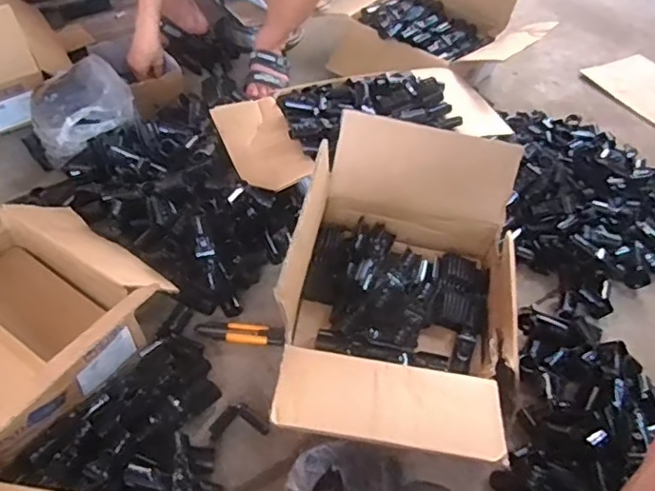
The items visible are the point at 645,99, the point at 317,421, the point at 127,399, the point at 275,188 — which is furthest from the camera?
the point at 645,99

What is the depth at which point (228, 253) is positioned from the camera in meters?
1.011

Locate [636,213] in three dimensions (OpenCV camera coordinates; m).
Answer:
(0.610, -0.063, 1.180)

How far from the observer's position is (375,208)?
101.4 centimetres

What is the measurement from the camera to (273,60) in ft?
4.784

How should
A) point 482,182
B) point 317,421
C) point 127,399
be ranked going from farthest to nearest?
point 482,182 → point 127,399 → point 317,421

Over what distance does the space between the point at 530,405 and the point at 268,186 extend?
56.6cm

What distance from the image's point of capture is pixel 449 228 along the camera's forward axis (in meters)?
1.015

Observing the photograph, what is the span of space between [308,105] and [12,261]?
23.46 inches

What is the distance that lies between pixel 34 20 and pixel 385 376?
1.165 meters

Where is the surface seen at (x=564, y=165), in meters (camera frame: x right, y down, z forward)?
(0.480, -0.163, 1.212)

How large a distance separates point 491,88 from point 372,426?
111.7 centimetres

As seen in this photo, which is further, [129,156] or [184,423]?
[129,156]

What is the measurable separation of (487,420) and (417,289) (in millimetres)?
259

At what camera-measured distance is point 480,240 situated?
40.16 inches

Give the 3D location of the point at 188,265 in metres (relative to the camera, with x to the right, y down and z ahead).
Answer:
(-0.231, 0.034, 0.990)

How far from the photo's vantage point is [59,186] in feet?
3.797

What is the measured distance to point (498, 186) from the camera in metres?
0.962

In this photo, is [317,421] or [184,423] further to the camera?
[184,423]

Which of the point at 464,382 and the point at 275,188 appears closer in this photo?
the point at 464,382

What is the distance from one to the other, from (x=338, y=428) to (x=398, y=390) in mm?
104

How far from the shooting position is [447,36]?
144.2cm

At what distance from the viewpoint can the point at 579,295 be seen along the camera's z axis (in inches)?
41.50
